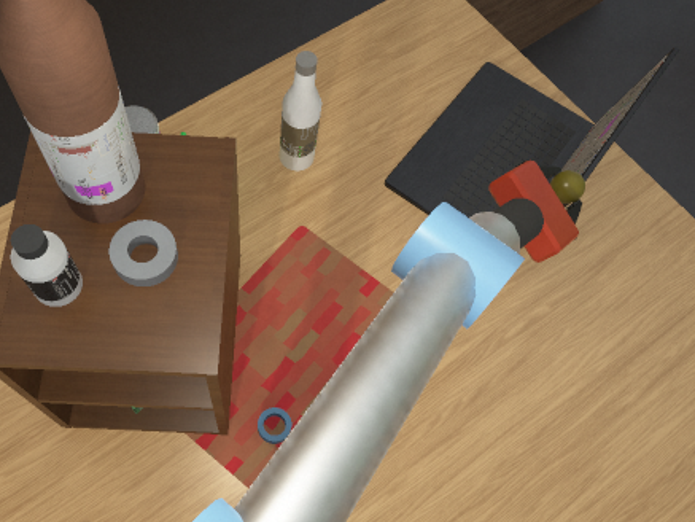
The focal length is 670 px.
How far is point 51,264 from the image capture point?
599mm

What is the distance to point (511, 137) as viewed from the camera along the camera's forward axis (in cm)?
120.7

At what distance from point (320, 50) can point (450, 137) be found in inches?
11.66

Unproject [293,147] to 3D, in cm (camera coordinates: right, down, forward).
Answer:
(-8.8, -18.2, 108.0)

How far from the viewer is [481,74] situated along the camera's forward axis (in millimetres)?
1263

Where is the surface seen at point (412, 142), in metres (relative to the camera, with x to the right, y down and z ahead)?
(0.112, -0.205, 1.193)

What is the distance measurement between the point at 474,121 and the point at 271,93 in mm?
363

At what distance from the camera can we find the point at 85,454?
890 mm

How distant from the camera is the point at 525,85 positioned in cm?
126.4

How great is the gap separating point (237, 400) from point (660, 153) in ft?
6.088

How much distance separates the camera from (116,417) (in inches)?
35.67

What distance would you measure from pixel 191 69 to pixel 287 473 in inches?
79.66

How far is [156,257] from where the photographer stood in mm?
679

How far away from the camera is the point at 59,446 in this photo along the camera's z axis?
890 mm

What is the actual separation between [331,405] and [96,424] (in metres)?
0.584

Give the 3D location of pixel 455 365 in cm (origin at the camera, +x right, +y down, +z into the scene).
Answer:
(16.3, 15.9, 102.3)

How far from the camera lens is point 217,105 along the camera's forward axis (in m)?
1.176
